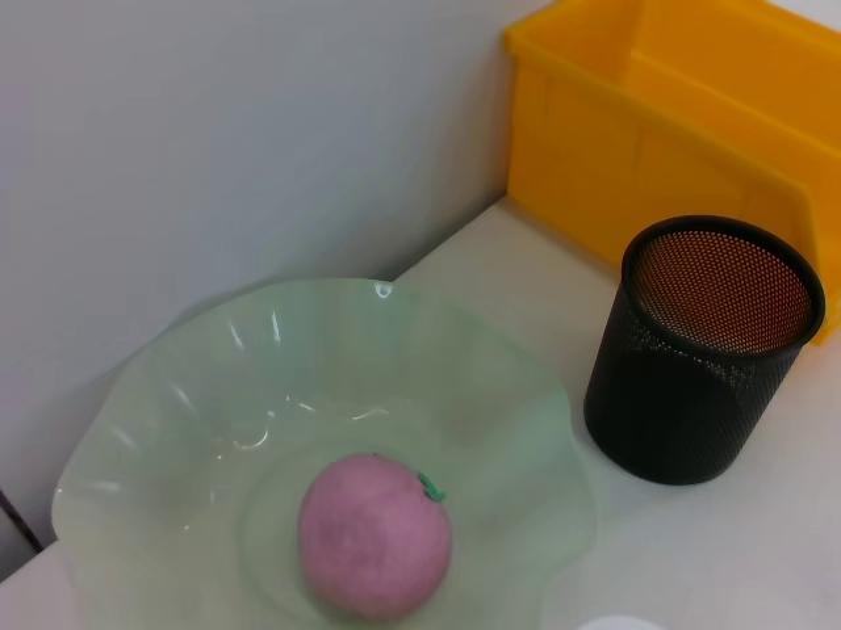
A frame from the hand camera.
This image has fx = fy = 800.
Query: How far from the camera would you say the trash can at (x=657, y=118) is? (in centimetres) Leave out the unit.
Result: 39.2
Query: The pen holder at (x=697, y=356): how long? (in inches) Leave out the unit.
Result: 5.0
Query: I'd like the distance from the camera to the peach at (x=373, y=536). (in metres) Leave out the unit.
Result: 0.307
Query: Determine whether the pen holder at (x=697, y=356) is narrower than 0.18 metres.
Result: yep
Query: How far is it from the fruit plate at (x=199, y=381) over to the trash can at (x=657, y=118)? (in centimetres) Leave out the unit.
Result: 25.4
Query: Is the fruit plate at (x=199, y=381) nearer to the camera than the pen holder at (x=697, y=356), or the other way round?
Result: pen holder
